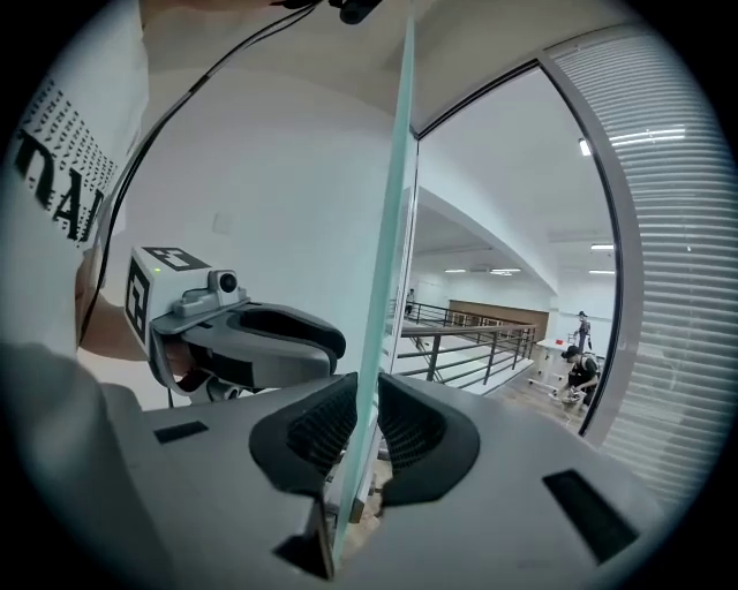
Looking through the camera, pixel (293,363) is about 0.089 m away.
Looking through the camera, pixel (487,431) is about 0.045 m away.
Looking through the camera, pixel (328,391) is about 0.083 m away.
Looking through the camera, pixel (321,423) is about 0.070 m away.
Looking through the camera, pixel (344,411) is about 0.090 m away.
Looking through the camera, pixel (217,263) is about 0.506 m away.
